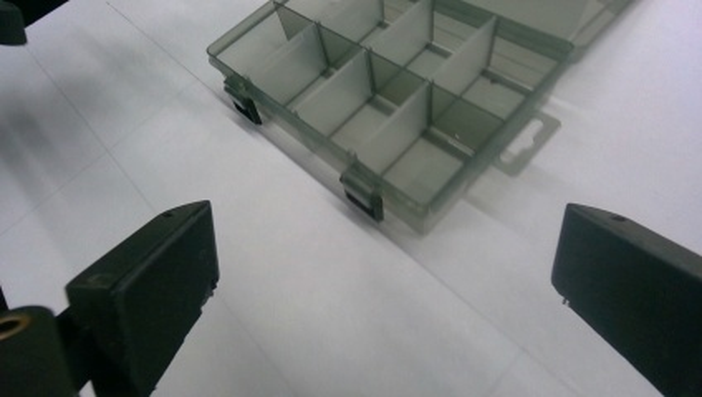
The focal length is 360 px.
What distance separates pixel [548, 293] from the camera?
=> ~7.0 in
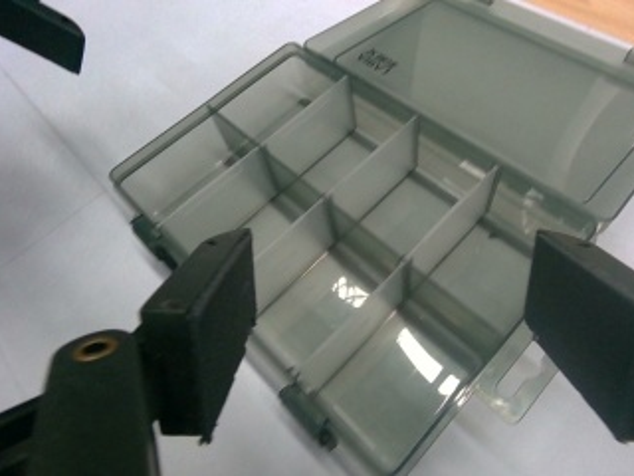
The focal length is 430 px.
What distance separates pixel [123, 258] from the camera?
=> ~10.0 in
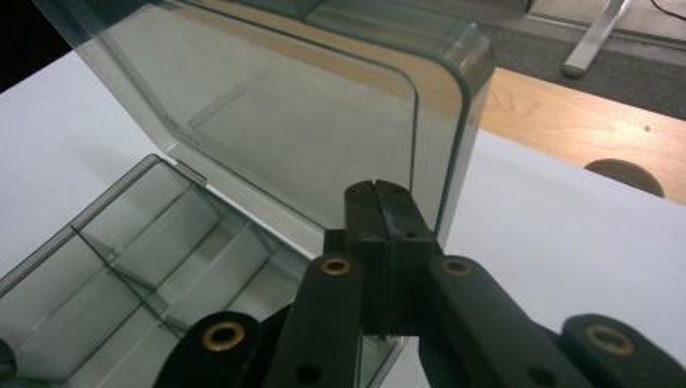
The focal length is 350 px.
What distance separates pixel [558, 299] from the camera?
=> ~7.4 in
